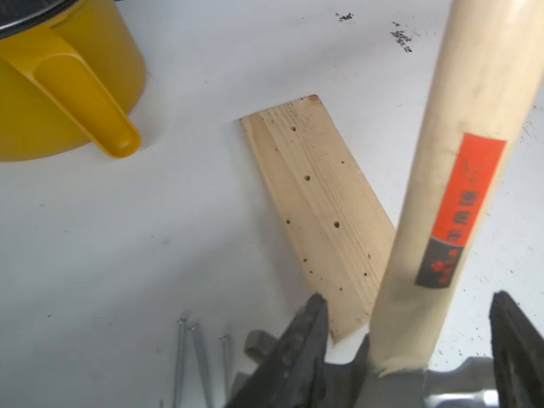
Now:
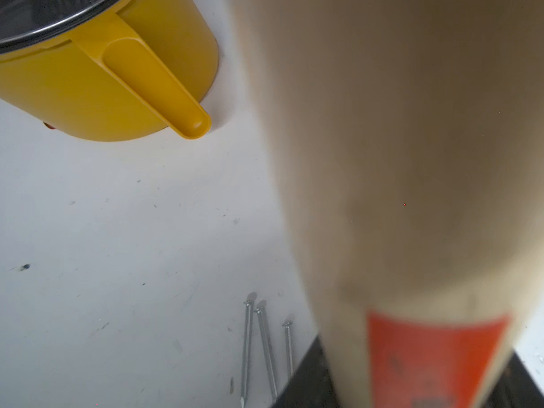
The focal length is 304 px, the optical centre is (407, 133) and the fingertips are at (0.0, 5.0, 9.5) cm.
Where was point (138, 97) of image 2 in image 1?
[68, 113]
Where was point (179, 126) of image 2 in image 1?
[107, 145]
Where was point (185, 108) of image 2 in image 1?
[115, 126]
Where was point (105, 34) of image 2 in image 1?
[38, 49]
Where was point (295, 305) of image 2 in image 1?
[232, 318]
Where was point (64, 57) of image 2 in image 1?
out of view
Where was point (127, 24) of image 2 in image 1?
[64, 40]
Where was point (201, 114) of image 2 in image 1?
[132, 133]
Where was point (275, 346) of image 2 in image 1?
[210, 361]
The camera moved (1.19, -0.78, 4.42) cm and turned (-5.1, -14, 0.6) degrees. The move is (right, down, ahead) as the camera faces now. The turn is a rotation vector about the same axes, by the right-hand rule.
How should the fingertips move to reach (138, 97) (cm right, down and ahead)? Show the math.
Same point in image 1: (68, 113)
Lens distortion: small
With the camera's turn undone = (68, 113) rotated by (5.1, 14, -0.6) degrees = (199, 95)
Shift in x = 199 - 138 = 61 px
Pixels from centre = 199 - 407 = -208 px
Depth = (focal length · move right - pixels from centre · move ahead) / shift = (304 · 1.19 - (-208) · 4.42) / 61 = (361.76 - (-919.36)) / 61 = 1281.12 / 61 = 21.0 cm
Right of the camera = (x - centre x) · depth / focal length = (138 - 407) · 21.0 / 304 = -18.6 cm
Down from the camera = (y - centre y) · depth / focal length = (97 - 133) · 21.0 / 304 = -2.5 cm
Offset = (right, down, depth) - fingertips = (-18.6, -2.5, 21.0) - (0.0, 5.0, 9.5) = (-18.6, -7.5, 11.5) cm
If I closed now, would that point be between the fingertips? no
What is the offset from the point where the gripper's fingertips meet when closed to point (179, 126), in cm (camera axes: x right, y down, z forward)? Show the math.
Same point in image 1: (107, 145)
Lens distortion: small
With the camera's turn undone = (107, 145) rotated by (5.1, 14, -0.6) degrees = (227, 120)
Shift in x = 227 - 179 = 48 px
Pixels from centre = 227 - 407 = -180 px
Depth = (focal length · move right - pixels from centre · move ahead) / shift = (304 · 1.19 - (-180) · 4.42) / 48 = (361.76 - (-795.6)) / 48 = 1157.36 / 48 = 24.1 cm
Right of the camera = (x - centre x) · depth / focal length = (179 - 407) · 24.1 / 304 = -18.1 cm
Down from the camera = (y - centre y) · depth / focal length = (126 - 133) · 24.1 / 304 = -0.6 cm
Offset = (right, down, depth) - fingertips = (-18.1, -0.6, 24.1) - (0.0, 5.0, 9.5) = (-18.1, -5.6, 14.6) cm
If I closed now, would that point be between the fingertips? no
